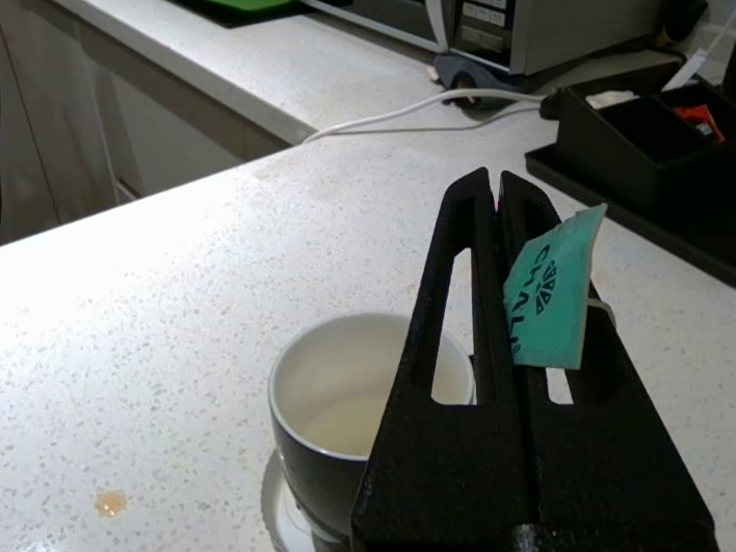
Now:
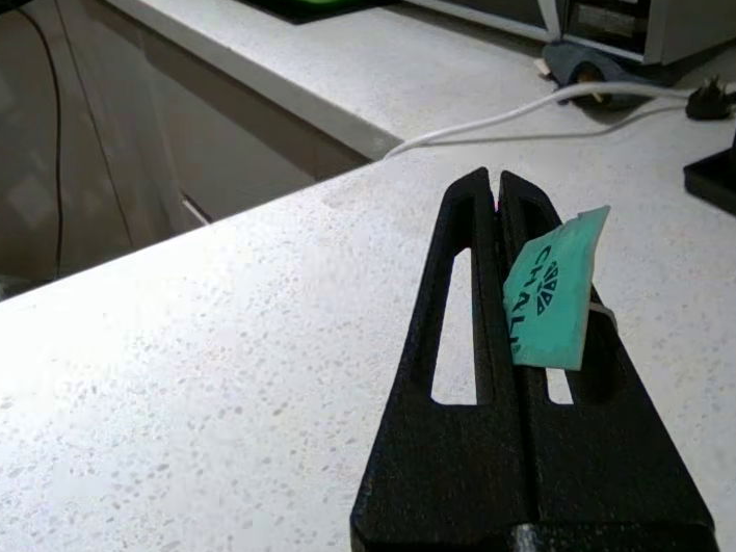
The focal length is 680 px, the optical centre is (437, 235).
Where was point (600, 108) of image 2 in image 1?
[474, 108]
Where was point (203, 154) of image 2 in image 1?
[138, 139]
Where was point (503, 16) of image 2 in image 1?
[403, 30]
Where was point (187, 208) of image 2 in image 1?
[119, 188]
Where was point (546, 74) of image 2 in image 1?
[435, 79]
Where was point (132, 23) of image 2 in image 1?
[70, 17]
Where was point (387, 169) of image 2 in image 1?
[304, 152]
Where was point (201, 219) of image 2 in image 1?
[131, 197]
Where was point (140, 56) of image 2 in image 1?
[77, 48]
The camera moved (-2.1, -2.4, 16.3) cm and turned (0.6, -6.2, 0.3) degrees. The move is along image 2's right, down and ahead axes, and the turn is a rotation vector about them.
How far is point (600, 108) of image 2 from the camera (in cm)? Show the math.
In image 1: (474, 108)
Lens distortion: small
Corrected for the turn = (474, 108) rotated by (-0.6, 6.2, -0.3) degrees = (548, 114)
Shift in x = 548 - 600 = -52 px
Pixels from centre = 548 - 437 = 111 px
Depth = (focal length × move right - pixels from centre × move ahead) / shift = (680 × (-2.1) - 111 × 16.3) / (-52) = (-1428 - 1809.3) / (-52) = -3237.3 / (-52) = 62.3 cm
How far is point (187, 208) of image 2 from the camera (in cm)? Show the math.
In image 1: (119, 188)
Lens distortion: small
Corrected for the turn = (119, 188) rotated by (-0.6, 6.2, -0.3) degrees = (205, 198)
Shift in x = 205 - 187 = 18 px
Pixels from centre = 205 - 437 = -232 px
Depth = (focal length × move right - pixels from centre × move ahead) / shift = (680 × (-2.1) - (-232) × 16.3) / 18 = (-1428 - (-3781.6)) / 18 = 2353.6 / 18 = 130.8 cm
